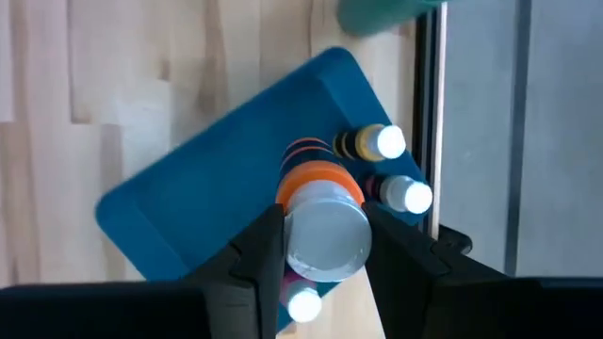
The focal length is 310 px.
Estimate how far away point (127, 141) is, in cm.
29.5
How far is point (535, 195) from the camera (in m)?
1.490
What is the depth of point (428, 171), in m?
0.358
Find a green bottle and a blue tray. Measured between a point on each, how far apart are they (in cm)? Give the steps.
Green bottle: pixel (367, 17), depth ≈ 28.6 cm
Blue tray: pixel (172, 215), depth ≈ 31.0 cm
Difference across the image ≈ 27.0 cm
Depth difference = 31.0 - 28.6 = 2.4 cm
Total distance = √(difference across the image² + depth difference²) = √(27.0² + 2.4²) = 27.1 cm
